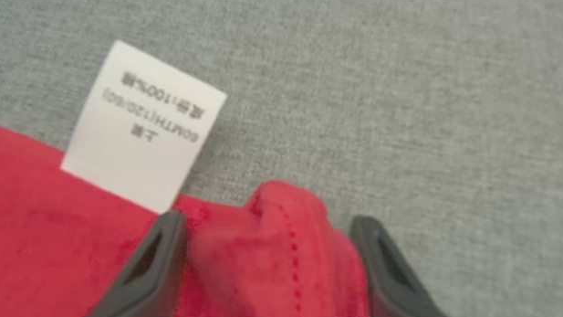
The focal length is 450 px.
Looking at the white care label, how wide is it, in cm?
Answer: about 2.7 centimetres
i need the depth for the white care label
Measure in cm.
Answer: about 9.5 centimetres
